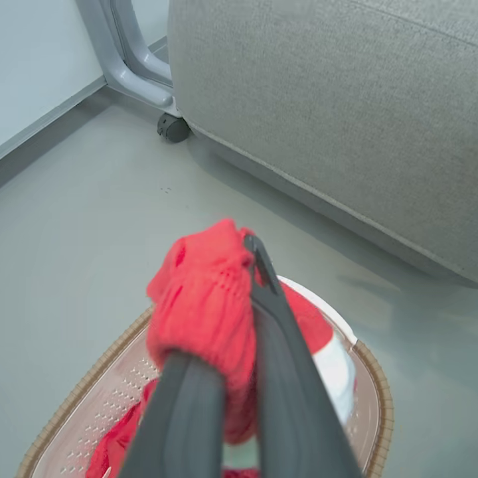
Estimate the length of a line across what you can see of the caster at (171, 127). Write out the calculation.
Physical size ≈ 6.3 cm
Endpoints: (158, 121), (188, 136)
Size in the image = √((188 - 158)² + (136 - 121)²) = 34 px
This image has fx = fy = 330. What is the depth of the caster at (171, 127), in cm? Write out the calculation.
Depth = focal length · physical size / size in the image = 330 · 6.3 / 34 = 61.1 cm
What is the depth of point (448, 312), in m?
0.47
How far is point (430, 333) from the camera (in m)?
0.45
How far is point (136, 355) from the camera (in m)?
0.33
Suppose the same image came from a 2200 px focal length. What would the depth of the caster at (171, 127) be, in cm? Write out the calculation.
Depth = focal length · physical size / size in the image = 2200 · 6.3 / 34 = 407.6 cm
